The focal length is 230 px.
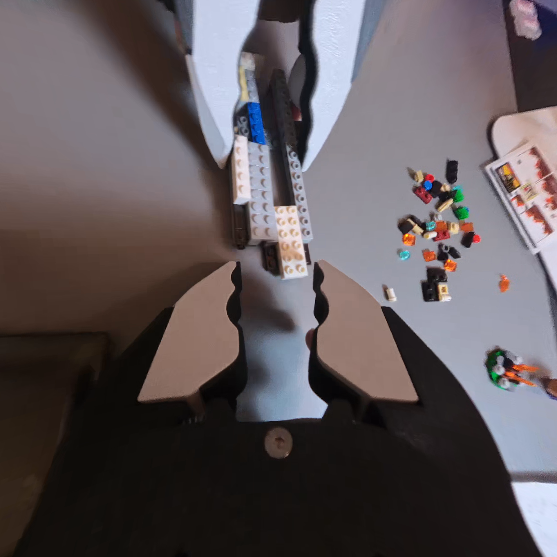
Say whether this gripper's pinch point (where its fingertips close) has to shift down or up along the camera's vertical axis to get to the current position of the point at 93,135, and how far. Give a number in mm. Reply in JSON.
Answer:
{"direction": "up", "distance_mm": 80}

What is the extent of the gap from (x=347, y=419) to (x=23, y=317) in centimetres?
16.5

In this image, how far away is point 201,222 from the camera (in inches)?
6.04

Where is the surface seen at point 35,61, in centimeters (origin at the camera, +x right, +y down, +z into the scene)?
(-14.6, -13.0, 14.0)

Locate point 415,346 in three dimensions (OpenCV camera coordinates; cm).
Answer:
(4.5, 2.2, 7.6)

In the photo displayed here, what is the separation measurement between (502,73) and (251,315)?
1.274 feet

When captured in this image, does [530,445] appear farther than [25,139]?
Yes

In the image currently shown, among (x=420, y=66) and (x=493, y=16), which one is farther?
(x=493, y=16)

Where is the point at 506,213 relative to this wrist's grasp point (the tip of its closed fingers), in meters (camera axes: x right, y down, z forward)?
(0.226, -0.056, 0.087)

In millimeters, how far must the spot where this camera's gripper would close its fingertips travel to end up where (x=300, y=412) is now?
97

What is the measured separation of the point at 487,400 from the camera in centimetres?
19.2

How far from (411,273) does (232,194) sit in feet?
0.503

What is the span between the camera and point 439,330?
0.624ft

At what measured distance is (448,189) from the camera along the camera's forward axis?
21.0 cm

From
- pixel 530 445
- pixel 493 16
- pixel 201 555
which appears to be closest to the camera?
pixel 201 555

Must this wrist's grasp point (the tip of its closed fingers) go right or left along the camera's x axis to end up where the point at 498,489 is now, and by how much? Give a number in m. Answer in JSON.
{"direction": "right", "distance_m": 0.044}

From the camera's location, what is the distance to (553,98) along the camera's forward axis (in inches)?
11.18

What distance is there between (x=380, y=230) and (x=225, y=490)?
0.624 feet

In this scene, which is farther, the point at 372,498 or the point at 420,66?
the point at 420,66

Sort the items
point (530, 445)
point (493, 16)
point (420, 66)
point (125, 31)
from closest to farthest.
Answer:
point (125, 31) → point (530, 445) → point (420, 66) → point (493, 16)

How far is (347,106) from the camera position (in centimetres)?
19.9

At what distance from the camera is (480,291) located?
0.683 ft

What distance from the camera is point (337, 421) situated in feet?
0.184

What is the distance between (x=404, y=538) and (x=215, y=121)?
0.544ft

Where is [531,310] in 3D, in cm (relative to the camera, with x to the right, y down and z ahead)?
(24.0, 3.0, 22.1)

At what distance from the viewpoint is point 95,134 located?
0.144m

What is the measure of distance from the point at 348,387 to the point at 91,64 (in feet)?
0.761
